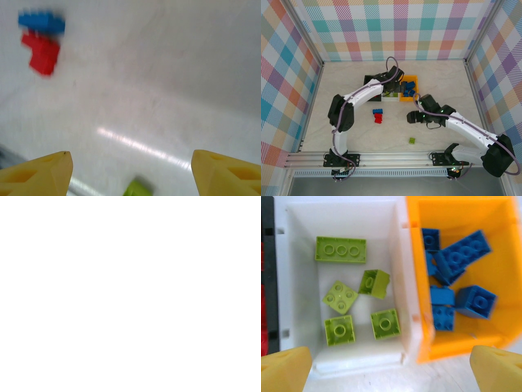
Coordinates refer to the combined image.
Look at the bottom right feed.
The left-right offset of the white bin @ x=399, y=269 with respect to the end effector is 1.1 centimeters to the right.
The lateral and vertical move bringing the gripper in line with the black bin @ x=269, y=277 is 10.2 centimeters to the left and 2.6 centimeters up.
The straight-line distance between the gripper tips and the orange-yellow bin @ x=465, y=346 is 12.5 centimeters.
